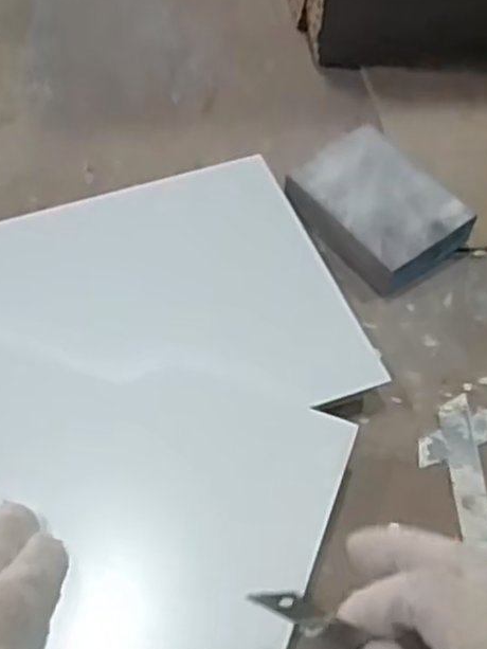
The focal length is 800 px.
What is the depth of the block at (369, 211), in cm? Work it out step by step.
Opposite edges: (318, 152), (439, 266)
Actual size ≈ 10.3 cm
Size in pixels = √((439 - 318)² + (266 - 152)²) = 166 px
Distance from the camera = focal length × actual size / size in pixels = 800 × 10.3 / 166 = 49.6 cm
